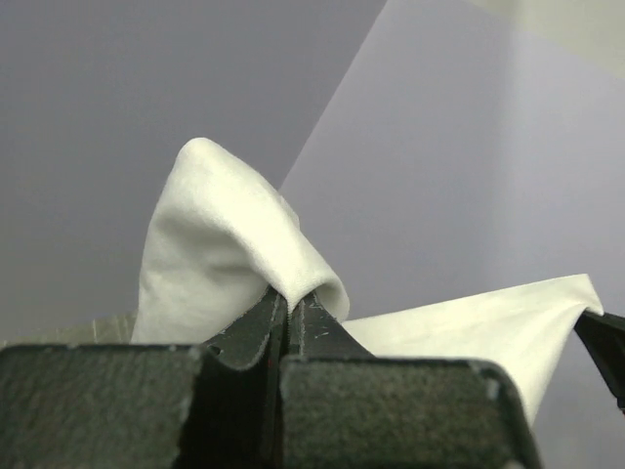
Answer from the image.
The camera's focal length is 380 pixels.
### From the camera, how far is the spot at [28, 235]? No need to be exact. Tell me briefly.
Maybe 57 centimetres.

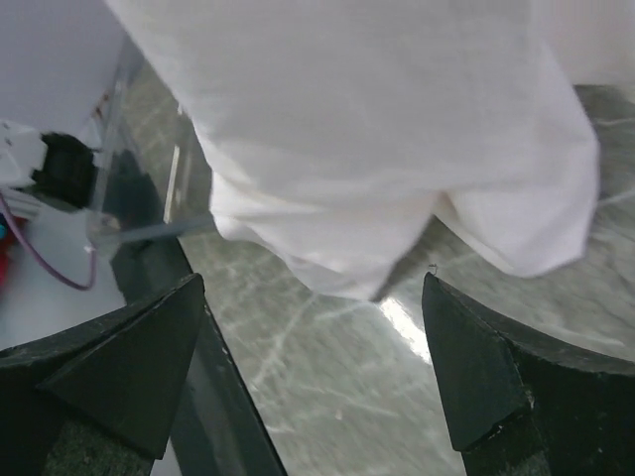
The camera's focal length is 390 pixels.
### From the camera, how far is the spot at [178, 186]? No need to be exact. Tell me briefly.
Maybe 54 centimetres.

